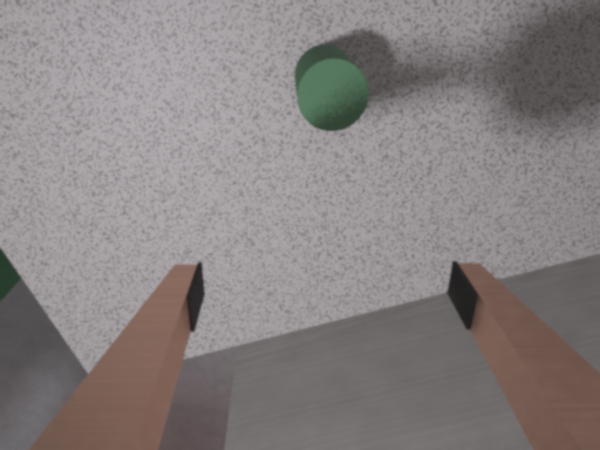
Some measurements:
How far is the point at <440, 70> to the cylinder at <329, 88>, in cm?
10.0 centimetres.
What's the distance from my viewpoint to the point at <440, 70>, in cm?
30.6 centimetres.
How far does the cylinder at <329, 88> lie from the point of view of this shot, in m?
0.248 metres.
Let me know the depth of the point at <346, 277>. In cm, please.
37.8 centimetres.
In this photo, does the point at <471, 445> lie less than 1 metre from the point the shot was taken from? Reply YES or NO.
YES.
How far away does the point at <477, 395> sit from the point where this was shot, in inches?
25.9 inches.
